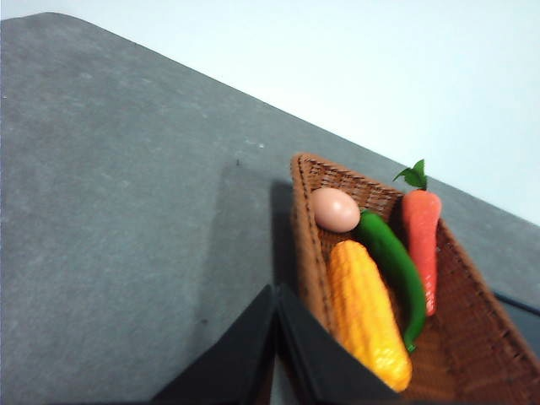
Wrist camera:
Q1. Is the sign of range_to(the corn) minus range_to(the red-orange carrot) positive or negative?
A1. negative

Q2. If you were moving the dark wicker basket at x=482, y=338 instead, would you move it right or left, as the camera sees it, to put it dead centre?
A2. left

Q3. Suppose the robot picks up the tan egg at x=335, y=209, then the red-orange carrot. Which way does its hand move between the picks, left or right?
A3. right

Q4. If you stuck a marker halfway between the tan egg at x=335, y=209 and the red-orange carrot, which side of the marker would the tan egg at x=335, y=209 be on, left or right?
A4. left

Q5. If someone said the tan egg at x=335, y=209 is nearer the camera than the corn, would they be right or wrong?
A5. wrong

